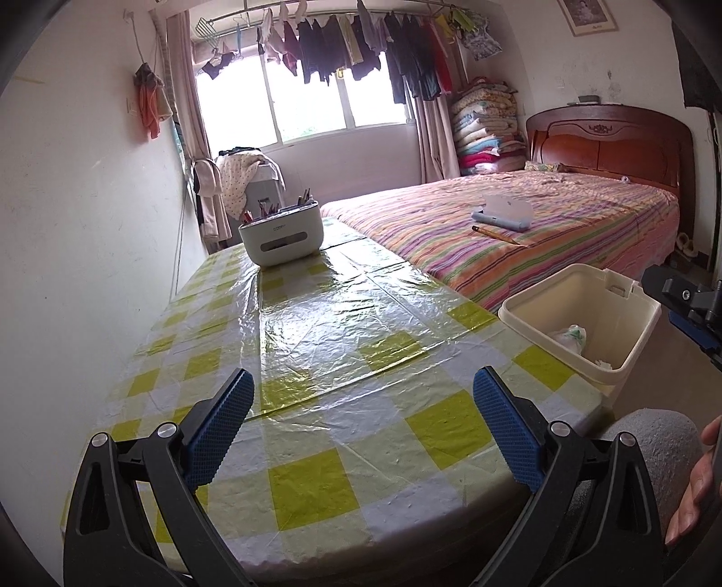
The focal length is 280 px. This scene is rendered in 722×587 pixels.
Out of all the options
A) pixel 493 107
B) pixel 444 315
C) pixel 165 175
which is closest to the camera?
pixel 444 315

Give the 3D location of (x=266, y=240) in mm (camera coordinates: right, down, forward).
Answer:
(-221, -128, 608)

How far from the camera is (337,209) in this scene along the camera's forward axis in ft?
4.500

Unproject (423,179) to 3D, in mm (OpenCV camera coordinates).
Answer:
(688, -1319, 2887)

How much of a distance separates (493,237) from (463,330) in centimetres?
32.2

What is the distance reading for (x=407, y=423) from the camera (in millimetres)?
195

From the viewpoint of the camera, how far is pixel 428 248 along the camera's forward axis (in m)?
0.553

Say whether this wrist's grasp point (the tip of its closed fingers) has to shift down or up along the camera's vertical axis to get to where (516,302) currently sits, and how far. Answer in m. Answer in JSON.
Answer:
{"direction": "up", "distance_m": 0.027}

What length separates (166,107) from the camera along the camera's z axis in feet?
2.829

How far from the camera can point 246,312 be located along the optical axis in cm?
45.1

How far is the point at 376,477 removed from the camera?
15.7cm

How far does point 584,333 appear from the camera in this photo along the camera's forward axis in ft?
0.809

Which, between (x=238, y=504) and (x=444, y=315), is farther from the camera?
(x=444, y=315)

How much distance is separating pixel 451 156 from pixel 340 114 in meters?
1.272

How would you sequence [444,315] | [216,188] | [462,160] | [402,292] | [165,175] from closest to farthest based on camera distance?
[444,315]
[402,292]
[165,175]
[216,188]
[462,160]

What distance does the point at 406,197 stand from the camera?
1.206 m

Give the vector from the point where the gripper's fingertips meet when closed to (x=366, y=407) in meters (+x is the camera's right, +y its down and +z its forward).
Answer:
(0.003, 0.058, 0.090)

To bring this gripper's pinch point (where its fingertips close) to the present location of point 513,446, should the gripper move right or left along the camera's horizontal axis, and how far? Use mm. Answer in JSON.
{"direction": "right", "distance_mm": 48}

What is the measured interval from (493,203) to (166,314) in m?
0.834

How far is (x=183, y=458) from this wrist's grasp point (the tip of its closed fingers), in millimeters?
90

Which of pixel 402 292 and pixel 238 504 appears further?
pixel 402 292

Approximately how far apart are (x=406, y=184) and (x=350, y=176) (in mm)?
654

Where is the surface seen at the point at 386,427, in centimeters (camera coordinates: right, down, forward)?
(1.8, 10.1, 19.6)

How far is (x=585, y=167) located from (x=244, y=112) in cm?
312.9

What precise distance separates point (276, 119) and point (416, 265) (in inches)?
104.95

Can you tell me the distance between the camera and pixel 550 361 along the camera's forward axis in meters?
0.207

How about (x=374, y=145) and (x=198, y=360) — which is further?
(x=374, y=145)
